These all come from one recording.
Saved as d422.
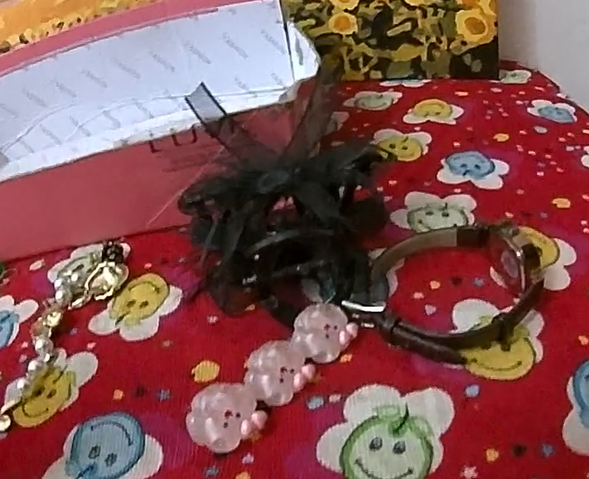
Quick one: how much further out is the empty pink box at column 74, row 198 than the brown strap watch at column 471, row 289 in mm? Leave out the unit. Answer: 41
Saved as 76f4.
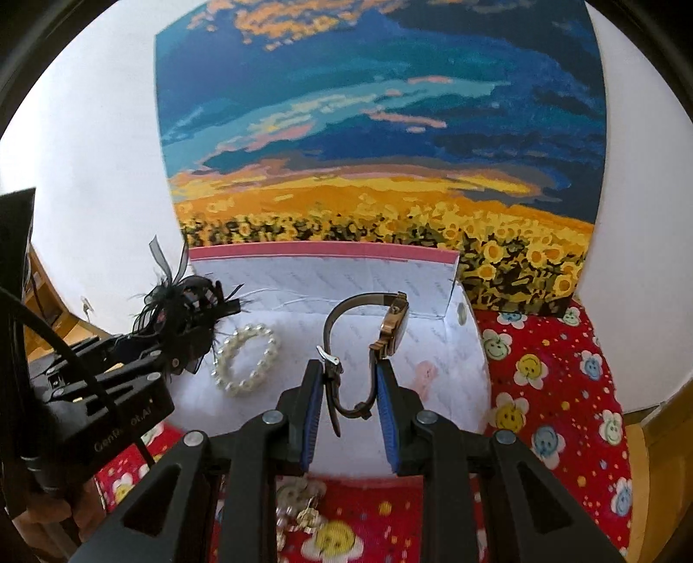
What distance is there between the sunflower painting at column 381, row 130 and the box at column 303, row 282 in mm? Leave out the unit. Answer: 158
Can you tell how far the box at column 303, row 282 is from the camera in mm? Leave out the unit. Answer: 256
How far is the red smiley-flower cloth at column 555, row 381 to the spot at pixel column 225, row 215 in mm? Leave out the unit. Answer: 387
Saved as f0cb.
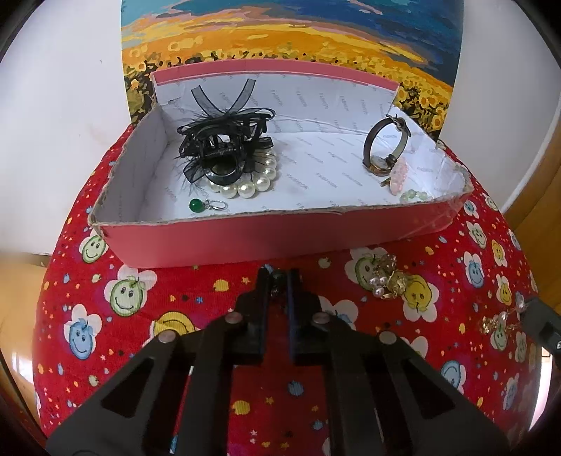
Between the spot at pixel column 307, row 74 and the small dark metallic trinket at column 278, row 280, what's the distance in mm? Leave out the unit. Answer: 198
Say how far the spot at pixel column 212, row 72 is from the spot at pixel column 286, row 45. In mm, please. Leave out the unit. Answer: 97
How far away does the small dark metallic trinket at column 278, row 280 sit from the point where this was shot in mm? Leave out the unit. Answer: 119
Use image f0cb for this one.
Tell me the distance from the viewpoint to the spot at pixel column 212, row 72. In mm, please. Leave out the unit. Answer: 163
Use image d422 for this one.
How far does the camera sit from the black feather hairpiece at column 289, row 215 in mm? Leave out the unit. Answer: 177
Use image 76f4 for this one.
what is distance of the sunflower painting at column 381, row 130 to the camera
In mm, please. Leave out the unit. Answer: 189
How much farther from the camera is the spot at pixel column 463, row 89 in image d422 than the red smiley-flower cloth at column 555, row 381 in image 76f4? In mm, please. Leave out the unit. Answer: 161
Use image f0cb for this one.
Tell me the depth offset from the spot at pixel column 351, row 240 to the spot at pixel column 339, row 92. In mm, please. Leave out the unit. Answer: 71
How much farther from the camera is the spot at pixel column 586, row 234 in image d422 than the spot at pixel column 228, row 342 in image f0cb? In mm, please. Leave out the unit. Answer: 127
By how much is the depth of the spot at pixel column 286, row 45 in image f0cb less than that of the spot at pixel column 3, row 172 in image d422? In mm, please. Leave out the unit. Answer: 173
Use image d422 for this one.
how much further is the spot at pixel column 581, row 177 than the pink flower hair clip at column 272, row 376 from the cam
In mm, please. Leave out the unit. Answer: 86
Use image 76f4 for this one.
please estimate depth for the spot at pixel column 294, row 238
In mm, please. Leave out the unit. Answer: 270
